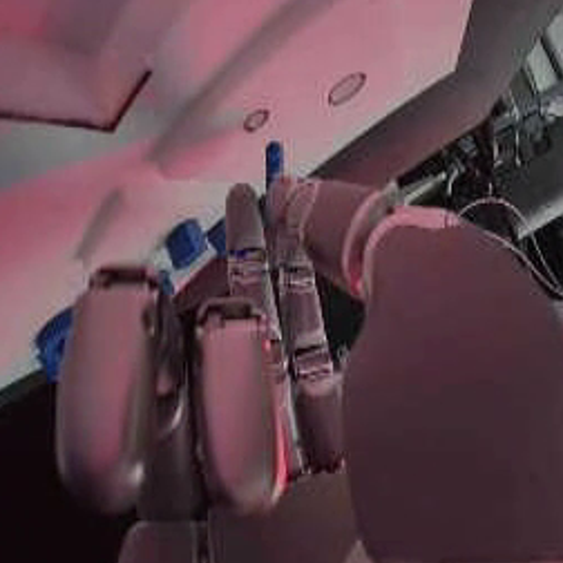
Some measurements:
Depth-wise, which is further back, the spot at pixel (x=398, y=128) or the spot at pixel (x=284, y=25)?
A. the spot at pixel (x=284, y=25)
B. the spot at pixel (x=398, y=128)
B.
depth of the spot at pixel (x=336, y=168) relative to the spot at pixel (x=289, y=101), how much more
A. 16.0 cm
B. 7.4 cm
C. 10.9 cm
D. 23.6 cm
A.
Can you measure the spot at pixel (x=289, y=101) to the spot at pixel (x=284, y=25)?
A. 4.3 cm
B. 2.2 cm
A.
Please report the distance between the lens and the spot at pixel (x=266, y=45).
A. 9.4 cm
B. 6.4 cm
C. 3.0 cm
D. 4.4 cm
A.
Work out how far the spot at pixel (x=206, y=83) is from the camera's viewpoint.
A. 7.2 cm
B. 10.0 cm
B.
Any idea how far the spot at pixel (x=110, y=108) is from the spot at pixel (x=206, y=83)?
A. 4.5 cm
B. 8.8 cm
A.
